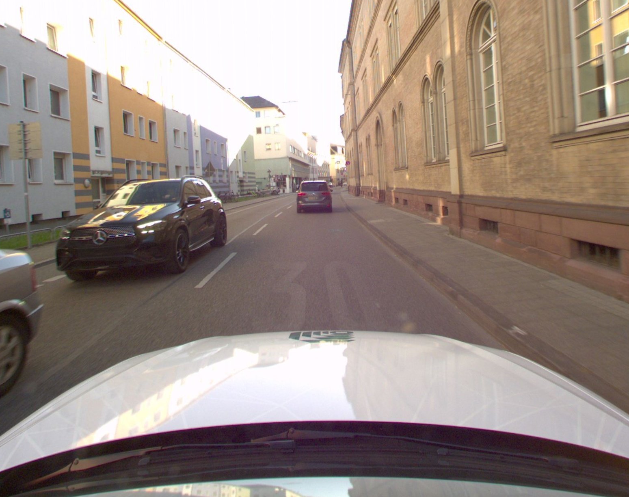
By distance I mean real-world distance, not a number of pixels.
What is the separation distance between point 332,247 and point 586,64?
586 centimetres

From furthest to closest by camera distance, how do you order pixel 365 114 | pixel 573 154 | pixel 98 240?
pixel 365 114 → pixel 98 240 → pixel 573 154

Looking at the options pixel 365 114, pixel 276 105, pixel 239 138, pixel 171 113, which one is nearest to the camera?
pixel 365 114

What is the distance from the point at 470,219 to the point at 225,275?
16.8 ft

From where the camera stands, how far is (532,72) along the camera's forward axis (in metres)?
5.36

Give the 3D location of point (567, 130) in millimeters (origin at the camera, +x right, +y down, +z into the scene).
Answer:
(3337, -1521, 4980)

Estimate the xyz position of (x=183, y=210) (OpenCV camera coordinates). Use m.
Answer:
(-2.45, -0.72, 7.37)

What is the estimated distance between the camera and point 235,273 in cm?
688

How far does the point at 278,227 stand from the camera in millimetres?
13452

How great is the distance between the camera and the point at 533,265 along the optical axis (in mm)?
5818

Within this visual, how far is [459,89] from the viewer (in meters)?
8.14

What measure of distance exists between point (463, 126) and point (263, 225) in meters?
8.10

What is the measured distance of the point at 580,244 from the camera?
507 cm

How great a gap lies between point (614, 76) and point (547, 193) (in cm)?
170

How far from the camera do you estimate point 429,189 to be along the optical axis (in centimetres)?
1255

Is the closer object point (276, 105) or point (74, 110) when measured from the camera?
point (74, 110)

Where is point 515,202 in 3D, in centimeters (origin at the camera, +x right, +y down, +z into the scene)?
(326, -75, 632)

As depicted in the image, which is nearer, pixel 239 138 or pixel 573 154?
pixel 573 154

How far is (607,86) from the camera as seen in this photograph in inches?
168

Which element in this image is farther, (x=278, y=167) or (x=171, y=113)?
(x=278, y=167)

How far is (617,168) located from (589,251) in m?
1.24

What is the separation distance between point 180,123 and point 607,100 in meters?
30.0

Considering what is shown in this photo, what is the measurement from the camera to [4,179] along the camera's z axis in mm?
13754
